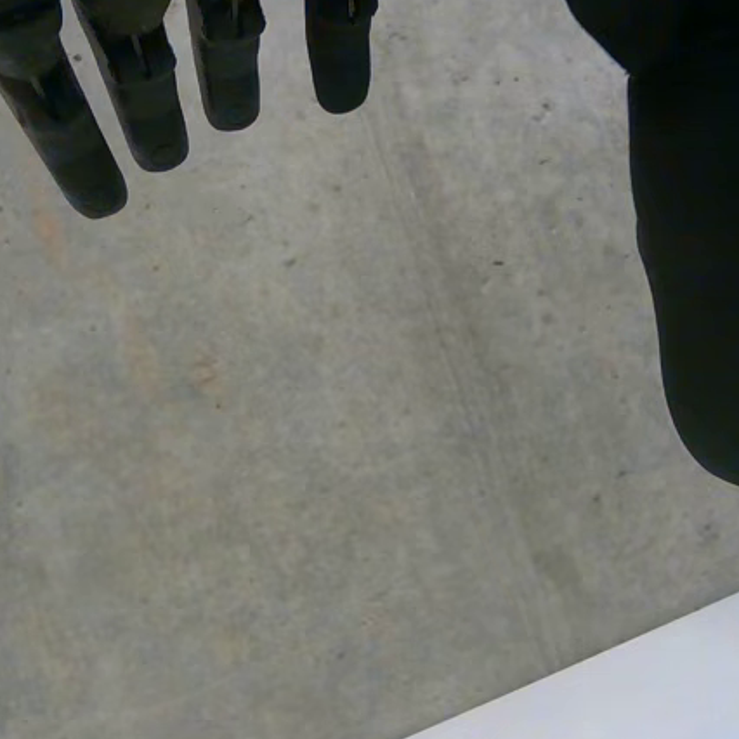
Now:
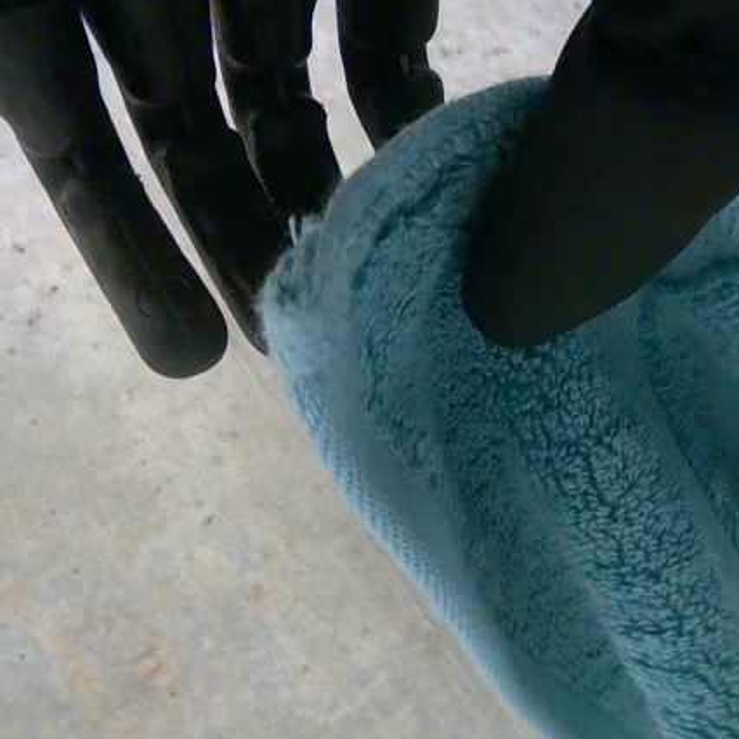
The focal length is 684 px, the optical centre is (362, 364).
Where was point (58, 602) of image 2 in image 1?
[134, 291]
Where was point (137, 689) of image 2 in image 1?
[188, 391]
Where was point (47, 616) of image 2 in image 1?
[122, 301]
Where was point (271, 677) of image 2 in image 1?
[309, 421]
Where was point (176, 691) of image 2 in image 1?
[221, 404]
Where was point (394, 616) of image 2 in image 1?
[436, 406]
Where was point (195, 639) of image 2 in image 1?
[250, 365]
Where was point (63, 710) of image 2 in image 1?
[119, 386]
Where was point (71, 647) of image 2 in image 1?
[138, 335]
